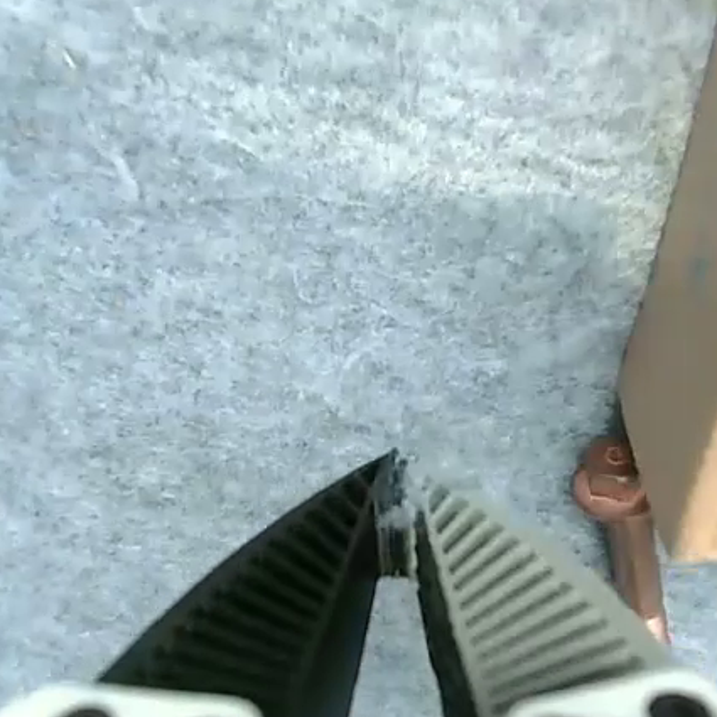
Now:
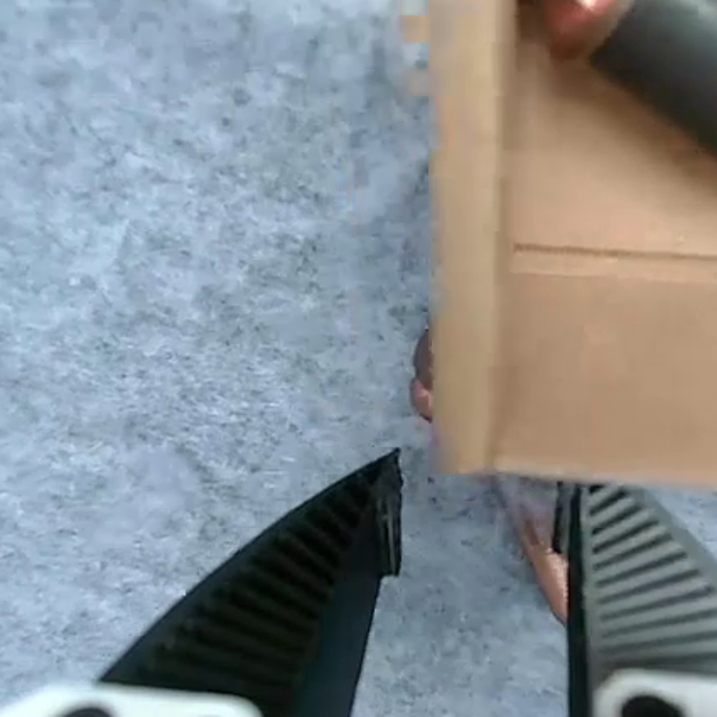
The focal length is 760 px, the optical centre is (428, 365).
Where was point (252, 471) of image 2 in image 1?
hidden
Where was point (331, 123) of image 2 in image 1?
[539, 293]
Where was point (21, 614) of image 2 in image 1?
hidden
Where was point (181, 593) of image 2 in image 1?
hidden
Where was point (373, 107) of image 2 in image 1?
[573, 284]
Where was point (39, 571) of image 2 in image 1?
hidden
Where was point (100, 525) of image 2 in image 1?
hidden
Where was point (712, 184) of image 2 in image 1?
out of view
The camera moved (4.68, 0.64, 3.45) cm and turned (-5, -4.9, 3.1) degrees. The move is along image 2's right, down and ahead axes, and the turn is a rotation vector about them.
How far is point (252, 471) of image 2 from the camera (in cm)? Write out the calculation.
In image 1: hidden, so can't triangulate
Depth by eye ~ 14.9 cm
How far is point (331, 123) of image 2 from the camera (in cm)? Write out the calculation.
In image 1: (539, 293)
Lens distortion: small
With the camera's turn undone = (539, 293) rotated by (5, 4.9, -3.1) degrees = (602, 216)
Parallax in x = 602 - 331 = 271 px
Pixels from centre = 602 - 428 = 174 px
Depth = (focal length * move right - pixels from centre * move ahead) / parallax = (760 * 4.68 - 174 * 3.45) / 271 = (3556.8 - 600.3) / 271 = 2956.5 / 271 = 10.9 cm
